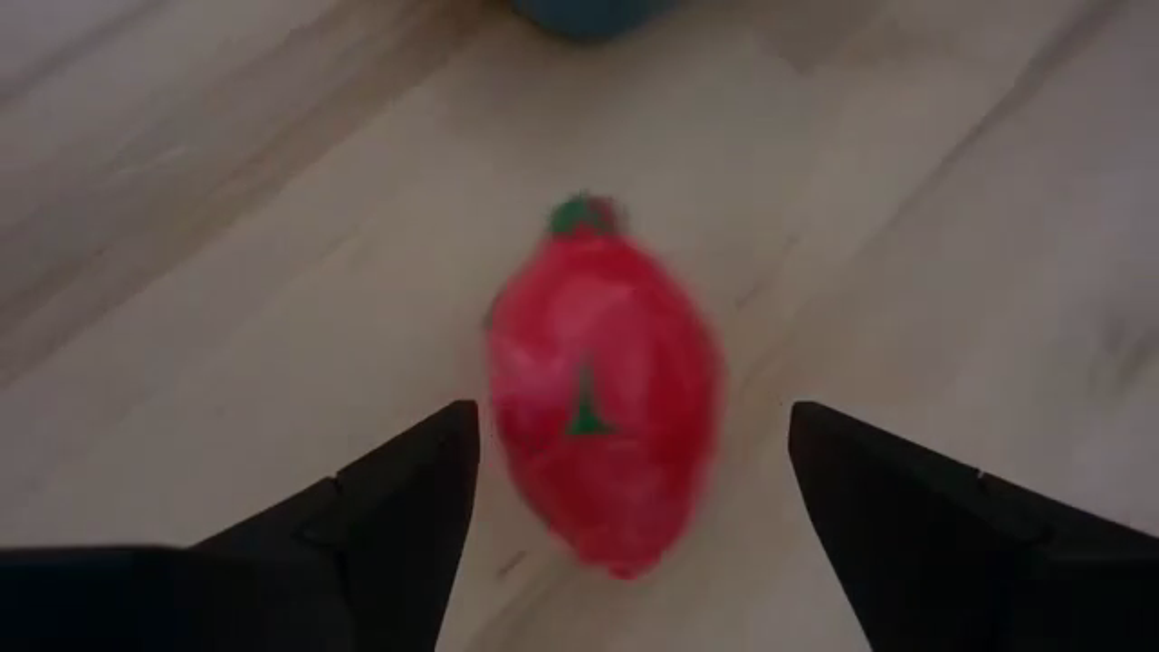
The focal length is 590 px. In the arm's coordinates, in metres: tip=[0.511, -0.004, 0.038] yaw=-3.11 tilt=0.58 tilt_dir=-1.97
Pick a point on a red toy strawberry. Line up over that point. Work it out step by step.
Red toy strawberry: at (602, 352)
Where the gripper would land: (637, 433)
Error right in the image ≈ -0.009 m
Error up in the image ≈ 0.014 m
Image right, in the arm's axes = (cos(yaw), sin(yaw)) = (cos(-3.11), sin(-3.11)) = (-1.000, -0.032)
Image up, in the arm's axes = (-sin(yaw), cos(yaw)) = (0.032, -1.000)
Move = error right * image right + error up * image up = -0.009 * (-1.000, -0.032) + 0.014 * (0.032, -1.000) = (0.009, -0.014) m
Target = tip + move = (0.511, -0.004) + (0.009, -0.014) = (0.520, -0.018) m
Length of the move = sqrt(0.009^2 + (-0.014)^2) = 0.017 m
Already lined up (within 0.02 m)? 0.017 < 0.02, so yes
